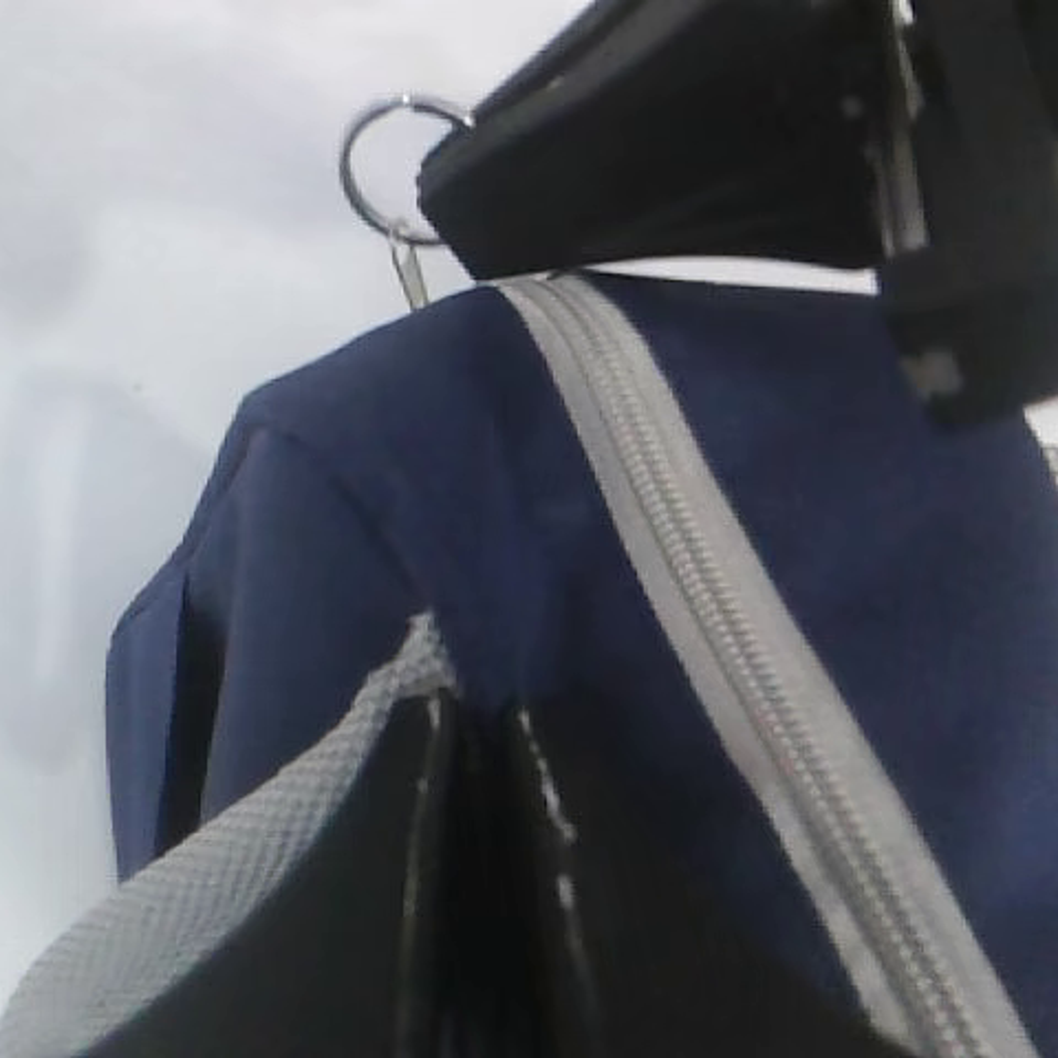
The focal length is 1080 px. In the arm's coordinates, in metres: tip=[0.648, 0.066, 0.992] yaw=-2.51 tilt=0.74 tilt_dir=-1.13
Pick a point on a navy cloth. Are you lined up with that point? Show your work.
Navy cloth: pixel (406, 474)
Going straight down, the gripper lands at: (483, 813)
Error right in the picture ≈ -0.011 m
Error up in the picture ≈ 0.038 m
Picture right, in the arm's axes = (cos(yaw), sin(yaw)) = (cos(-2.51), sin(-2.51)) = (-0.807, -0.590)
Picture up, in the arm's axes = (-sin(yaw), cos(yaw)) = (0.590, -0.807)
Move = error right · picture right + error up · picture up = -0.011 · (-0.807, -0.590) + 0.038 · (0.590, -0.807) = (0.031, -0.024) m
New position = tip + move = (0.648, 0.066) + (0.031, -0.024) = (0.679, 0.042) m
Distance to move = √(0.031² + (-0.024)²) = 0.039 m
Lined up (within 0.02 m)? 0.039 ≥ 0.02, so no
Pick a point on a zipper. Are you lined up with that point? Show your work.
Zipper: pixel (607, 380)
Going straight down, the gripper lands at: (483, 813)
Error right in the picture ≈ 0.012 m
Error up in the picture ≈ 0.048 m
Picture right, in the arm's axes = (cos(yaw), sin(yaw)) = (cos(-2.51), sin(-2.51)) = (-0.807, -0.590)
Picture up, in the arm's axes = (-sin(yaw), cos(yaw)) = (0.590, -0.807)
Move = error right · picture right + error up · picture up = 0.012 · (-0.807, -0.590) + 0.048 · (0.590, -0.807) = (0.019, -0.046) m
New position = tip + move = (0.648, 0.066) + (0.019, -0.046) = (0.667, 0.020) m
Distance to move = √(0.019² + (-0.046)²) = 0.050 m
Lined up (within 0.02 m)? 0.050 ≥ 0.02, so no
